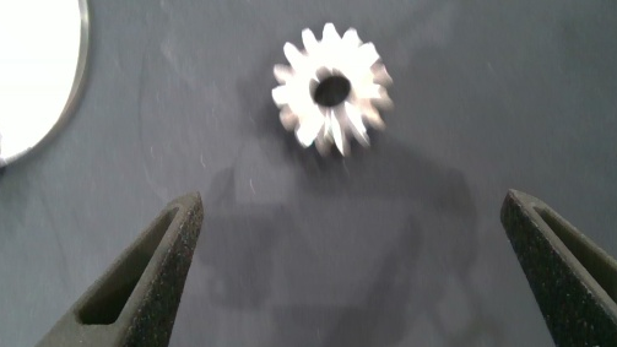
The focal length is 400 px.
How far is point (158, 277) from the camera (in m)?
0.089
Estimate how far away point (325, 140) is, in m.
0.156
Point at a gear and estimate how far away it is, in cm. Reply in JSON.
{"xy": [330, 97], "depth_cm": 15.5}
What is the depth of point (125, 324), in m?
0.076
